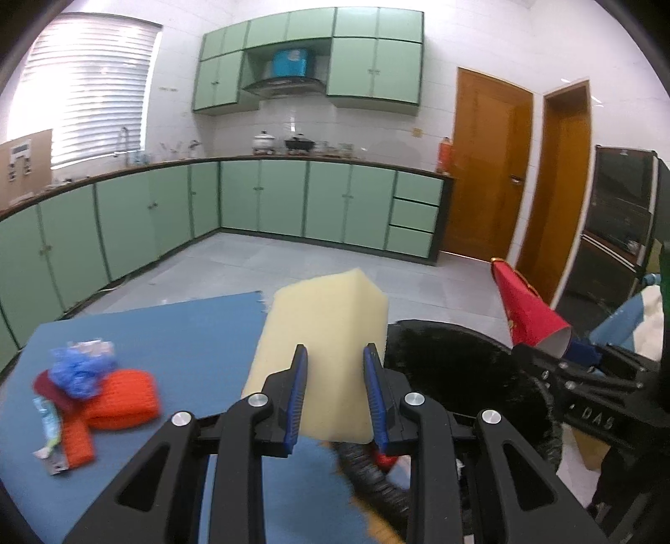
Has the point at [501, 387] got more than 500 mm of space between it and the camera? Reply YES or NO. NO.
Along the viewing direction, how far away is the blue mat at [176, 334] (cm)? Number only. 34.4
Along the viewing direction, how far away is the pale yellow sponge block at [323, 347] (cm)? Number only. 11.9
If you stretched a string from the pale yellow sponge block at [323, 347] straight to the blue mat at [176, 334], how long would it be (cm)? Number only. 33.6
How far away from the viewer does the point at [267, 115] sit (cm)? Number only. 223.4
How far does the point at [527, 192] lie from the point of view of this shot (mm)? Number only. 1935
